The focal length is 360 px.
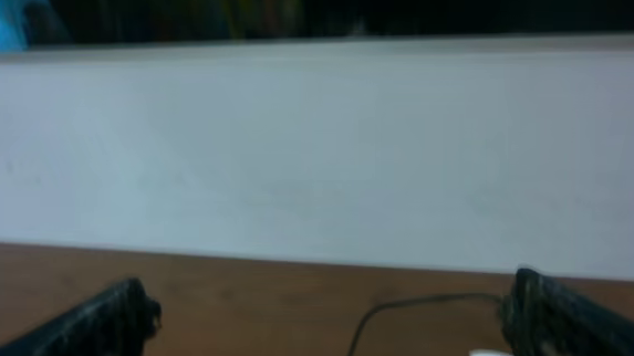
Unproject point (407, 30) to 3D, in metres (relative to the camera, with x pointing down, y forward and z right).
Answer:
(-0.226, 0.545, 0.139)

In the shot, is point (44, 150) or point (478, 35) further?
point (44, 150)

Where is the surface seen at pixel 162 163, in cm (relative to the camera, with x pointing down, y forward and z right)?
(-2.6, 63.5, -27.3)

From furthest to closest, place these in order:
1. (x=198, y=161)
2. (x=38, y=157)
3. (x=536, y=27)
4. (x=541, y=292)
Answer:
(x=38, y=157) → (x=198, y=161) → (x=536, y=27) → (x=541, y=292)

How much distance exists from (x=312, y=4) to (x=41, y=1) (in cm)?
47.2

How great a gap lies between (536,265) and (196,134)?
24.22 inches

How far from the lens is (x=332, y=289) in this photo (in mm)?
573

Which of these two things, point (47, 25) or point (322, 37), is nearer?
point (322, 37)

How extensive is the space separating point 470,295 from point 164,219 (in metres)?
0.544

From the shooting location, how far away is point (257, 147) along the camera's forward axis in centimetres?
60.2

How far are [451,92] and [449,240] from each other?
0.248 metres

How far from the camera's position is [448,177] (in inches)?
22.47

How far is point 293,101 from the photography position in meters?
0.567

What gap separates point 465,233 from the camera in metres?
0.599

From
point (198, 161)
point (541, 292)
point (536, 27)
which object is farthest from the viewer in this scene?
point (198, 161)

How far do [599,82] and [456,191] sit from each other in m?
0.245

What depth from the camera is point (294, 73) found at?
552 millimetres

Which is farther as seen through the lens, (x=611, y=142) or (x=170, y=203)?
(x=170, y=203)

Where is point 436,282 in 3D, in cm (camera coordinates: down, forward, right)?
(16.7, 57.4, 19.2)

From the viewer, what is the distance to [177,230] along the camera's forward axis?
67.9 cm

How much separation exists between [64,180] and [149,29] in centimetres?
33.2

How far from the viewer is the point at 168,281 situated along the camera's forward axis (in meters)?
0.610

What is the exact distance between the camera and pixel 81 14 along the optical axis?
609mm
